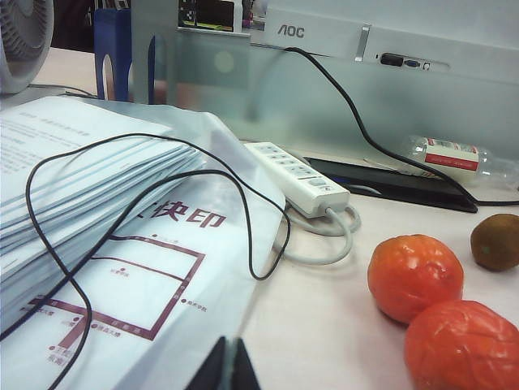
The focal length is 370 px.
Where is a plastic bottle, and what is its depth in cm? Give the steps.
Location: (471, 164)
Edge pixels: (457, 180), (464, 144)
Size in pixels = sqrt((464 - 457)**2 + (180 - 144)**2) = 37 px
Real size ~ 6.0 cm
Depth = focal length * real size / size in pixels = 370 * 6.0 / 37 = 60.0 cm
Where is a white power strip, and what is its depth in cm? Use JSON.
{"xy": [309, 190], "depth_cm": 44.1}
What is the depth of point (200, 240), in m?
0.349
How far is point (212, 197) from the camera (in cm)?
41.9
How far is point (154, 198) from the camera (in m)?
0.376
